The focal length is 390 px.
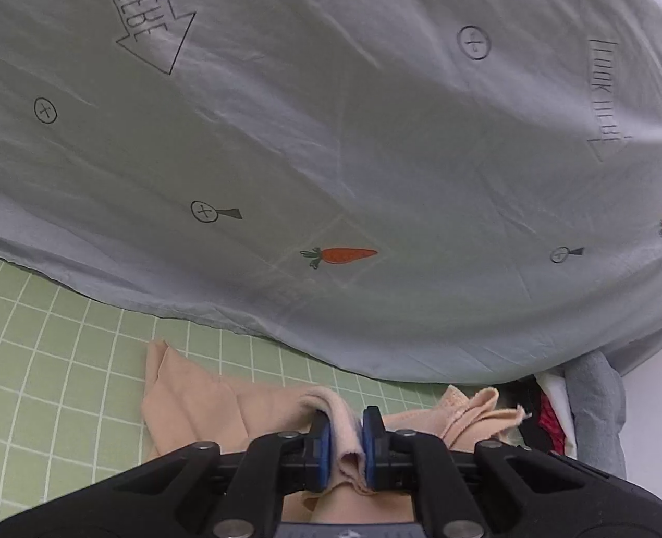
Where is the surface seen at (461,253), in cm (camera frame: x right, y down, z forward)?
(13.7, -1.9, 39.7)

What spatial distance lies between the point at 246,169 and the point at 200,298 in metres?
0.168

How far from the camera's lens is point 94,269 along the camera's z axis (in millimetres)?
353

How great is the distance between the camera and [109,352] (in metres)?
0.315

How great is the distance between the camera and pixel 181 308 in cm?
39.3

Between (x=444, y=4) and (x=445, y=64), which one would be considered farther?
(x=445, y=64)

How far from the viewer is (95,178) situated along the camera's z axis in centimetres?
30.9

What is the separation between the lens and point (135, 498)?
0.059m

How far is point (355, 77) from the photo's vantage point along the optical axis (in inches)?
10.33

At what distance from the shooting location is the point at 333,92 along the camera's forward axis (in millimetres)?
269

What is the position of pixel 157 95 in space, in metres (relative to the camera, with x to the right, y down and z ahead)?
(-0.130, -0.135, 0.253)

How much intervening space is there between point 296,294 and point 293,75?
237 millimetres

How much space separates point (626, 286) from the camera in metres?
0.460

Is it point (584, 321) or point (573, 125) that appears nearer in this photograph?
point (573, 125)

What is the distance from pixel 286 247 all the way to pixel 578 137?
0.998 feet

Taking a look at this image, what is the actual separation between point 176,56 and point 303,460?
0.878ft

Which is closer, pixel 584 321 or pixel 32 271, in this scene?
pixel 32 271

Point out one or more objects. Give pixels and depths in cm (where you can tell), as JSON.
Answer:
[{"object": "pale blue sheet", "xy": [349, 129], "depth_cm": 29.2}, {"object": "green grid mat", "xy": [10, 363]}, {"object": "peach-coloured garment", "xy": [193, 405], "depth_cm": 31.9}]
